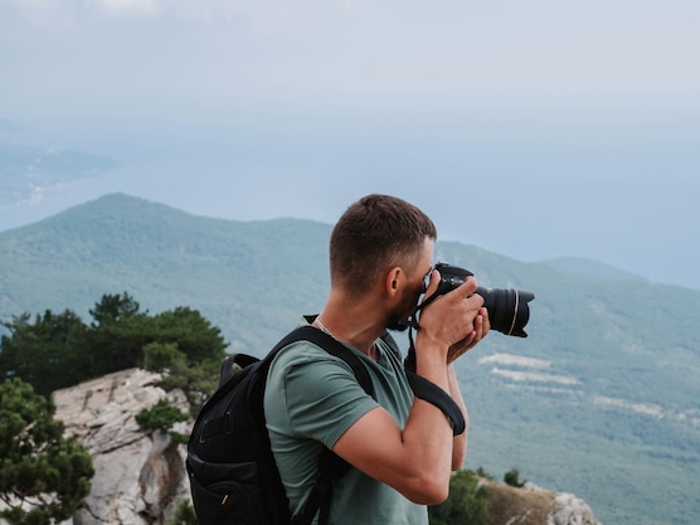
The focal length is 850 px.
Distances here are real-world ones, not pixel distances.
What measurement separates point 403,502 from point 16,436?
11.6 metres

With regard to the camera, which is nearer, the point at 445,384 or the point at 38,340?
the point at 445,384

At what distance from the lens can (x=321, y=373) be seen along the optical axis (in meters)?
2.38

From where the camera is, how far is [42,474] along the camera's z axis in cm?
1252

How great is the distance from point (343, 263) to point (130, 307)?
27.2 meters

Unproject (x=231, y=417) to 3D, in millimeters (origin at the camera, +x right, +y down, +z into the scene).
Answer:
(-351, 458, 2520)

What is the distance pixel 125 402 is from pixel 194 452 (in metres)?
17.2

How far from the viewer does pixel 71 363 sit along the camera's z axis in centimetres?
2475

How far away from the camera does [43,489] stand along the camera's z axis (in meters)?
12.6

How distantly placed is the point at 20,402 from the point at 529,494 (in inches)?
589

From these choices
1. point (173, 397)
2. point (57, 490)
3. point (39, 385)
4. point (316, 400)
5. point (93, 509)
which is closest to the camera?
point (316, 400)

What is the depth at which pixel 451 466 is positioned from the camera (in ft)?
8.44

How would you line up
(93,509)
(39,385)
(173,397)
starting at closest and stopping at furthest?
1. (93,509)
2. (173,397)
3. (39,385)

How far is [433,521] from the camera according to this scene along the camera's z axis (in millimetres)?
19963

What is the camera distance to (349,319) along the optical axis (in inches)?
103

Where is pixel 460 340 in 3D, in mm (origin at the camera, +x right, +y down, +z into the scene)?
(350, 248, 2694)

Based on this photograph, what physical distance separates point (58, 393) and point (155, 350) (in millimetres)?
3256

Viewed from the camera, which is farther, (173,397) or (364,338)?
(173,397)

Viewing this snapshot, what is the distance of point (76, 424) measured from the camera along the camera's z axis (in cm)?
1783

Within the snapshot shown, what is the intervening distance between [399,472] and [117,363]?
23.1 meters

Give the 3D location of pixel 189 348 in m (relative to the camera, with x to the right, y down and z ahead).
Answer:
(-4.42, 2.36, 23.53)

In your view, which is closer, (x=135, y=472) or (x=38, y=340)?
(x=135, y=472)

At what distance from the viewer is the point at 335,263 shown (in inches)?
103
